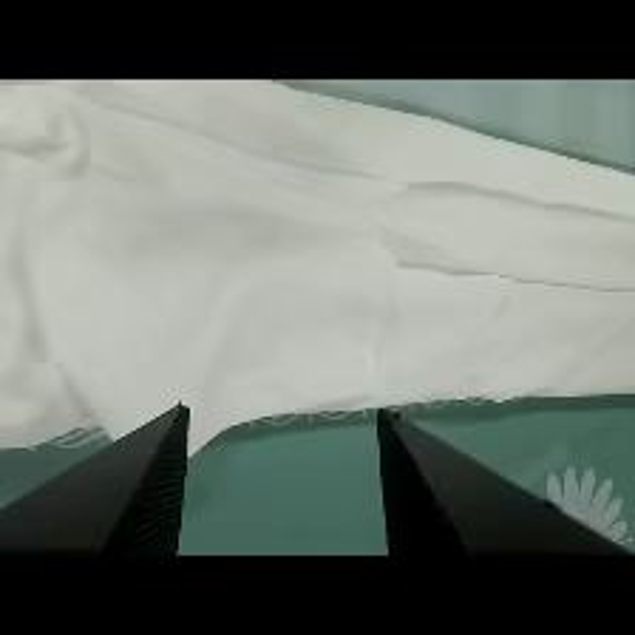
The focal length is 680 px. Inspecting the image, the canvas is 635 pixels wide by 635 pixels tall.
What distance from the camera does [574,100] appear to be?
464 mm

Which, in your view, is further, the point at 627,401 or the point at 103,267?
the point at 627,401

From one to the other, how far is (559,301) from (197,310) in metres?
0.261

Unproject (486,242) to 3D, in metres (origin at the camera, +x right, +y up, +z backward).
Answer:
(0.117, 0.053, -0.421)

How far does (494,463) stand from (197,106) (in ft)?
0.899

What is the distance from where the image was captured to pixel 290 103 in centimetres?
34.9

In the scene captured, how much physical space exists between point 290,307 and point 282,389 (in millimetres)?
42

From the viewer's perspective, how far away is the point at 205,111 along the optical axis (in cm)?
32.5

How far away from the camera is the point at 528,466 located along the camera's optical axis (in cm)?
43.9

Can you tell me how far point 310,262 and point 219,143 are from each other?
0.075m

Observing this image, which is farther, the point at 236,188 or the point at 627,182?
the point at 627,182

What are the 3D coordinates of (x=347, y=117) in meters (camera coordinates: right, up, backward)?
(0.028, 0.114, -0.367)

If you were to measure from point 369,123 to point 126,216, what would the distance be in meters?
0.150

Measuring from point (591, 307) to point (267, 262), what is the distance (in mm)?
256

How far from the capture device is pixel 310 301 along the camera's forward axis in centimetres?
35.5

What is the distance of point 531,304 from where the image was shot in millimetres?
442

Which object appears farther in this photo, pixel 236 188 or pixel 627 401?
pixel 627 401

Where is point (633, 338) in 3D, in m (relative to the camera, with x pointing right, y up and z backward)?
(0.246, -0.007, -0.496)

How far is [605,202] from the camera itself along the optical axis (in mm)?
477

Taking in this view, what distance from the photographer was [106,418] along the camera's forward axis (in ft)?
0.979

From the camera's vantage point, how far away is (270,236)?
0.343 m
